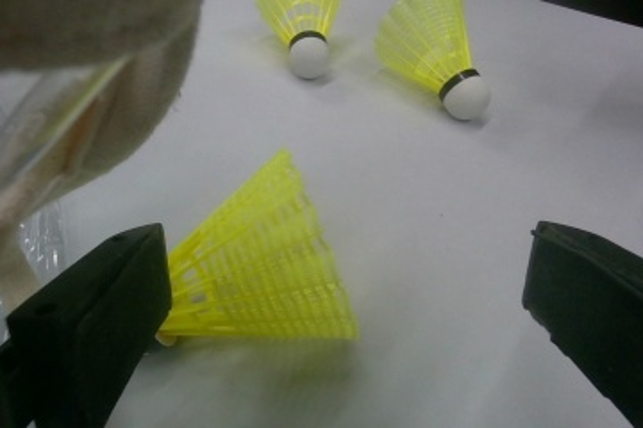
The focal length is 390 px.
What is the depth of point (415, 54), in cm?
24.3
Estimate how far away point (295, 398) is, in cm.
12.4
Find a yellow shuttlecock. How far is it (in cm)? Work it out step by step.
Location: (422, 40)
Endpoints: (398, 71), (469, 49)
Size in the image = √((469 − 398)² + (71 − 49)²) = 74 px
Actual size ≈ 4.5 cm
Depth = focal length × actual size ÷ size in the image = 390 × 4.5 ÷ 74 = 23.7 cm
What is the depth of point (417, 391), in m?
0.13
